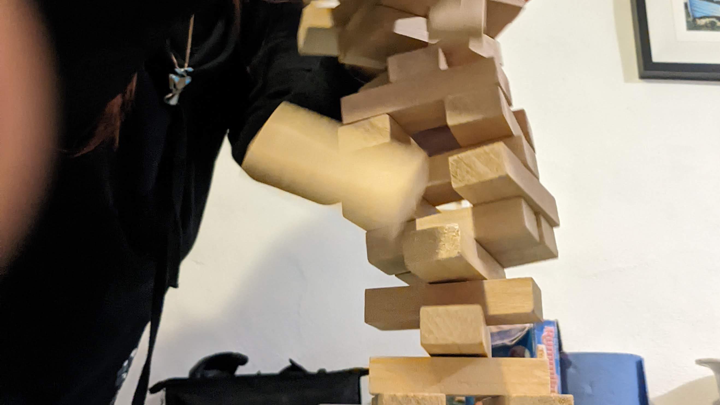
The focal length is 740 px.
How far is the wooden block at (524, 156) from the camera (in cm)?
49.0
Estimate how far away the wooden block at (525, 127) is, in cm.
55.8
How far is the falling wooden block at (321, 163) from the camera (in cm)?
48.4
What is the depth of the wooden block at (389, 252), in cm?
50.6
